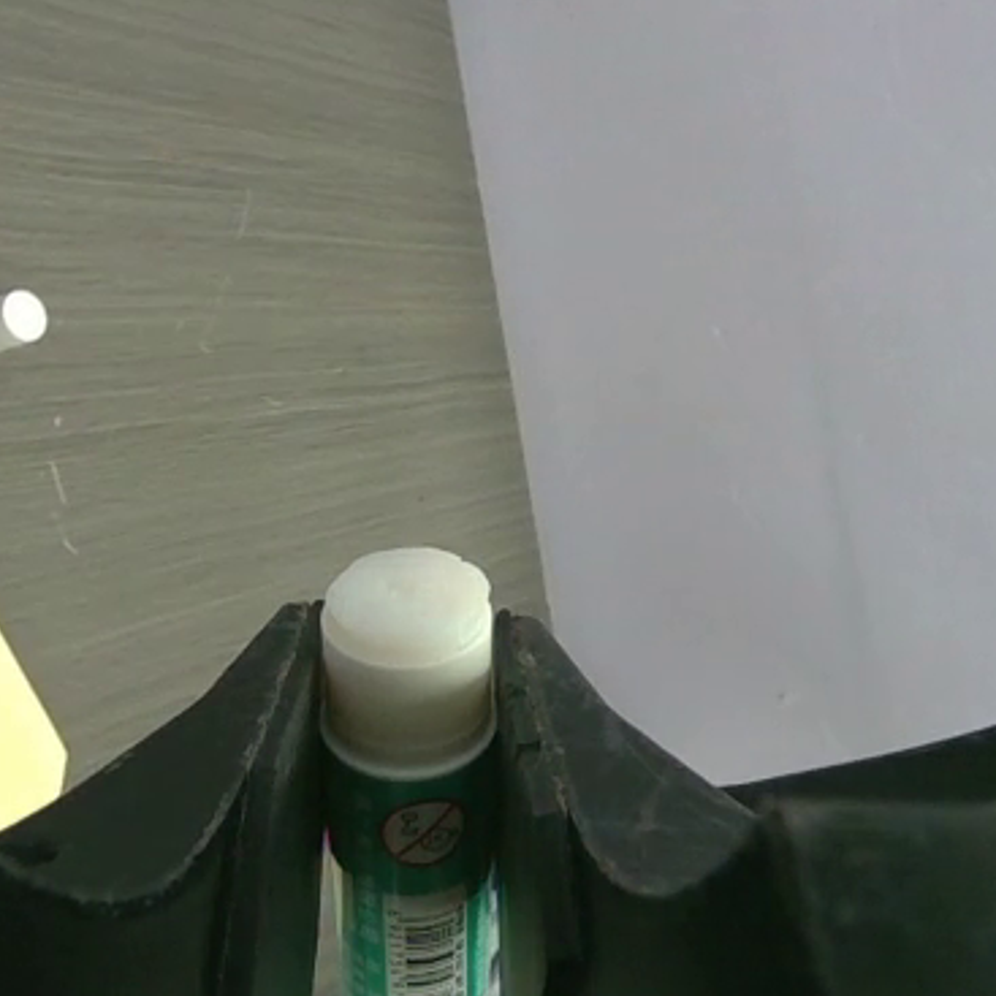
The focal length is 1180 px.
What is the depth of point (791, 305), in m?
0.707
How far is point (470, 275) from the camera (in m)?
0.756
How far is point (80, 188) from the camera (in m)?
0.499
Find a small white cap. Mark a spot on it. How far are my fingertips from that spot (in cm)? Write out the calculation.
Where the fingertips would meet: pixel (402, 637), depth ≈ 14.9 cm
Small white cap: pixel (411, 611), depth ≈ 11.7 cm
Ahead = object depth - fingertip depth = 11.7 - 14.9 = -3.2 cm
Right of the fingertips ≈ 0.1 cm
Down from the fingertips ≈ -0.6 cm
Straight-line distance = sqrt(ahead^2 + right^2 + down^2) = sqrt((-3.2)^2 + 0.1^2 + (-0.6)^2) = 3.3 cm
